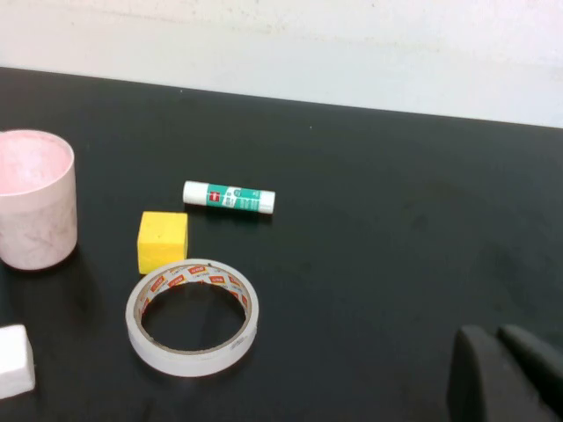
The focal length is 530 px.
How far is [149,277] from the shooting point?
0.416 metres

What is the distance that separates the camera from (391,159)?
0.615 m

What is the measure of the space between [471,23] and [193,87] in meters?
0.350

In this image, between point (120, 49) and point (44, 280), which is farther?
point (120, 49)

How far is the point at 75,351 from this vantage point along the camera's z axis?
0.382 meters

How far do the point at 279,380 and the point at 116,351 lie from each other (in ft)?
0.391

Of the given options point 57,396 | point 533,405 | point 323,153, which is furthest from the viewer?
point 323,153

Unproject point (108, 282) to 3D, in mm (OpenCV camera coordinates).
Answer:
(-135, 53, 433)

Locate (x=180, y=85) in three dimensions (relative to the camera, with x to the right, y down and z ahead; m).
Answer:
(-0.123, -0.173, 0.698)

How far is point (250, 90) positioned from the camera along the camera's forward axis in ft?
2.294

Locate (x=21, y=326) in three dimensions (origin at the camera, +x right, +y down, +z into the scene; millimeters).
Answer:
(-169, 73, 357)

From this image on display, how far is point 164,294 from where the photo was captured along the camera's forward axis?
42.8 cm

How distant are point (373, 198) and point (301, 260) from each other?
12.7 cm

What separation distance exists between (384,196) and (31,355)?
363 mm

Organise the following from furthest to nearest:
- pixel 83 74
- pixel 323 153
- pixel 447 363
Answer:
pixel 83 74, pixel 323 153, pixel 447 363

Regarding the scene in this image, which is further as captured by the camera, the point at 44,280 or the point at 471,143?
the point at 471,143

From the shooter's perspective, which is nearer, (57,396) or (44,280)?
(57,396)

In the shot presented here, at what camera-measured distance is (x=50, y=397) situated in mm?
354

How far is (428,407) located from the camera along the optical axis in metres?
0.378

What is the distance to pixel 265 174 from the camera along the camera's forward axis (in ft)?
1.865

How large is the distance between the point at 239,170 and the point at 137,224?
5.23 inches

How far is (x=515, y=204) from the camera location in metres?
0.573

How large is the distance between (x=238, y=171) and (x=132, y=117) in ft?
0.517
